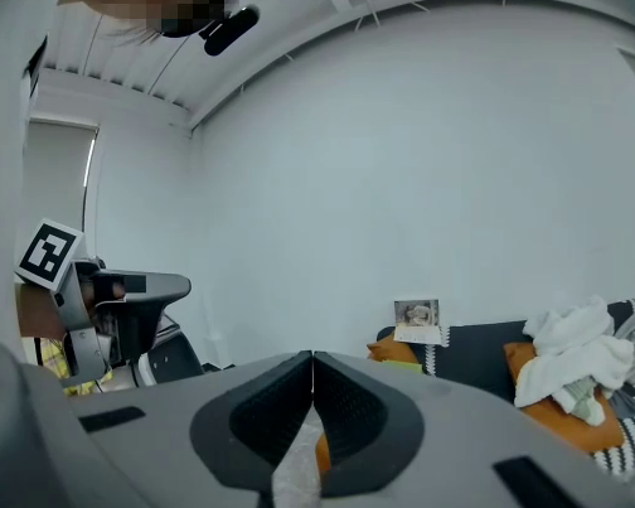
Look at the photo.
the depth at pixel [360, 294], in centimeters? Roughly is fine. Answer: 102
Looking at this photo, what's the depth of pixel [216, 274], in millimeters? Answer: 1632
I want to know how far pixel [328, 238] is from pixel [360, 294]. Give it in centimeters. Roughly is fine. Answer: 37
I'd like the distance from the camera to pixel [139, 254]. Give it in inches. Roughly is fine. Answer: 52
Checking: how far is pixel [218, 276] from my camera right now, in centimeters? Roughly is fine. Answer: 161
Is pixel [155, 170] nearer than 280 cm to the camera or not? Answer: yes
